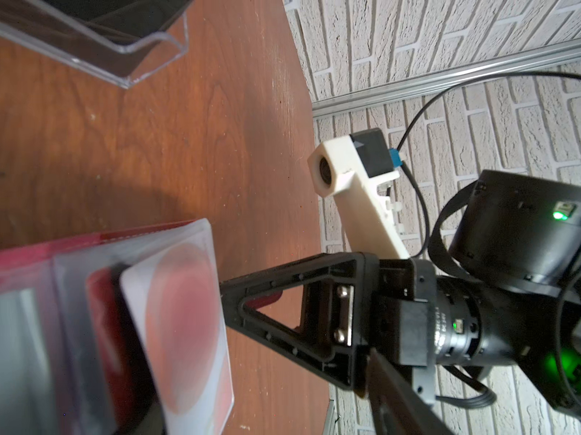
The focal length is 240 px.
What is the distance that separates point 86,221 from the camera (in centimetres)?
8.0

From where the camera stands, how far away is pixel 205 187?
152 mm

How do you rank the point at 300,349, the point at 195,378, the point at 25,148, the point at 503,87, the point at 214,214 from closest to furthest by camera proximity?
1. the point at 25,148
2. the point at 195,378
3. the point at 300,349
4. the point at 214,214
5. the point at 503,87

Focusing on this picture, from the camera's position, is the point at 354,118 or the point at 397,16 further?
the point at 354,118

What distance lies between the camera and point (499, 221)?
0.15m

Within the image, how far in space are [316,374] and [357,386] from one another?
0.02 meters

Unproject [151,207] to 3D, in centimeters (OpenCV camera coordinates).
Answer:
(-6.3, -0.4, 10.8)

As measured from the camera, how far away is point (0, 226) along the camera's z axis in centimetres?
5.9

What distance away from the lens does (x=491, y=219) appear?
0.15 meters

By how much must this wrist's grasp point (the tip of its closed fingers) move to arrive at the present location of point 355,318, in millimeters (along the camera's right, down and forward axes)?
(38, -5, 34)

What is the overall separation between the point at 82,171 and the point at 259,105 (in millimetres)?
209

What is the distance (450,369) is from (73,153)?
0.806ft

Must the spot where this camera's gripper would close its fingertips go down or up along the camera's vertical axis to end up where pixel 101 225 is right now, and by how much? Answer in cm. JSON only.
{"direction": "up", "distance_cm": 5.1}

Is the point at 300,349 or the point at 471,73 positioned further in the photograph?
the point at 471,73

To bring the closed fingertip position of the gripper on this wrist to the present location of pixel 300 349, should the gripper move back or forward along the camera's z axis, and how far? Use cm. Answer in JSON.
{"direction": "forward", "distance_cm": 3.3}

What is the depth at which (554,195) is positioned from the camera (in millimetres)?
131

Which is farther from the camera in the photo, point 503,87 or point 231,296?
point 503,87

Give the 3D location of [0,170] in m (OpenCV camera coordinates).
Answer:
(-0.076, -0.012, 0.061)

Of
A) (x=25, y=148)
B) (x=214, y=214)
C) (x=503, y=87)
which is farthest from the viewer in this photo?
(x=503, y=87)

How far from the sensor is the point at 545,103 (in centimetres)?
58.8

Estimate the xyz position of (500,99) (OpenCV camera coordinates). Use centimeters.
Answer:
(50.3, -26.4, 61.4)

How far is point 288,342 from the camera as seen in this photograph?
126mm

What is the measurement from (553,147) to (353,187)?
27.08 inches

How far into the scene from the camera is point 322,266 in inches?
5.20

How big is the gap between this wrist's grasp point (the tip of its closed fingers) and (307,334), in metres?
0.06

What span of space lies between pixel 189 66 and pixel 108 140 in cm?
8.1
